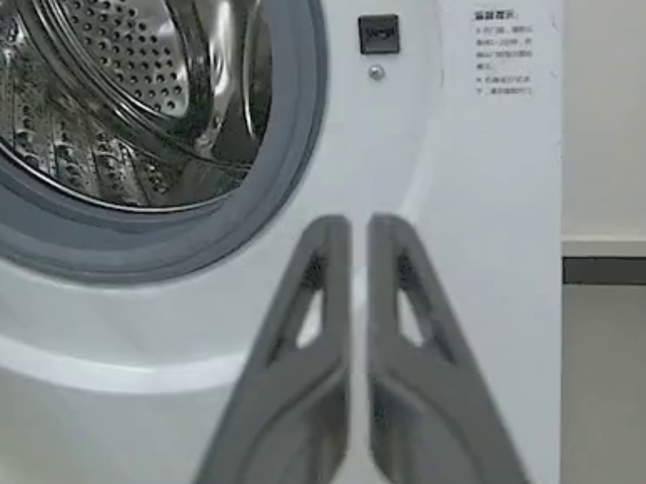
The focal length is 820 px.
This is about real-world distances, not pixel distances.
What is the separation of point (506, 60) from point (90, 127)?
0.59 metres

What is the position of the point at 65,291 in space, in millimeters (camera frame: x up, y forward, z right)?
(-34, 588, -182)

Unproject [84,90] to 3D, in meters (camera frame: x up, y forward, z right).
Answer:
(0.170, 0.911, -0.266)

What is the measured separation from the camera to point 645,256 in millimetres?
999

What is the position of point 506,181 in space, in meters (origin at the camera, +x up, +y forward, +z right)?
(0.034, 0.451, 0.102)

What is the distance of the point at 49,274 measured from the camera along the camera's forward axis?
589mm

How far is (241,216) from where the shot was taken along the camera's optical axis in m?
0.52

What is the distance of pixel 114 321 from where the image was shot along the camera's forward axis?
59.1cm

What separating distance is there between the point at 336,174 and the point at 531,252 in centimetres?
12.4

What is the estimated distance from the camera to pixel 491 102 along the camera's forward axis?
16.93 inches

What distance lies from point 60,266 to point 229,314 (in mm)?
125

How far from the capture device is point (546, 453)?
21.22 inches

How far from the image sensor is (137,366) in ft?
1.98

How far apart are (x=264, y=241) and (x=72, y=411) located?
216mm

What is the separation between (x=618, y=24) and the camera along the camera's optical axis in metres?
0.88

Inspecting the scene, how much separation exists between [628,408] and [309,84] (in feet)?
1.86

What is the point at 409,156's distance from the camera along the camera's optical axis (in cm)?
47.5
